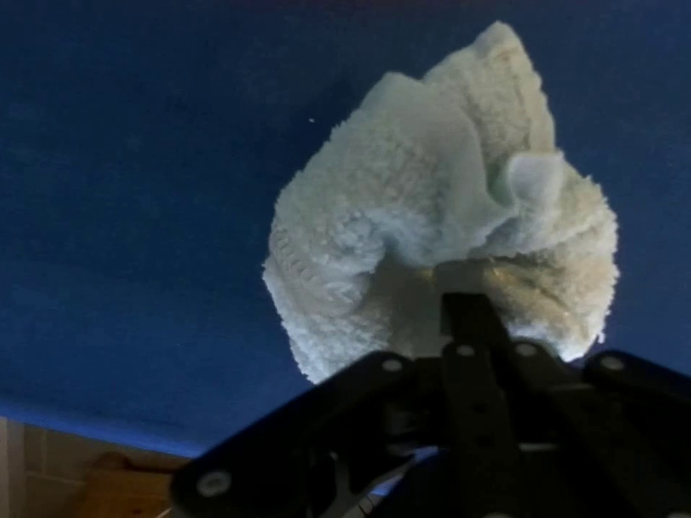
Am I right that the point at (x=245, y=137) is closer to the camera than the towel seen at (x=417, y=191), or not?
no
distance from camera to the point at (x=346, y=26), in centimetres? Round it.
23 cm
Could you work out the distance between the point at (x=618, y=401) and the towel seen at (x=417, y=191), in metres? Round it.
0.07 m
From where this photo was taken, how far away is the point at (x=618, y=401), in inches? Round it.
4 in
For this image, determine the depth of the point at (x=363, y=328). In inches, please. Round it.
7 in
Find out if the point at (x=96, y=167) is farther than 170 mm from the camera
yes
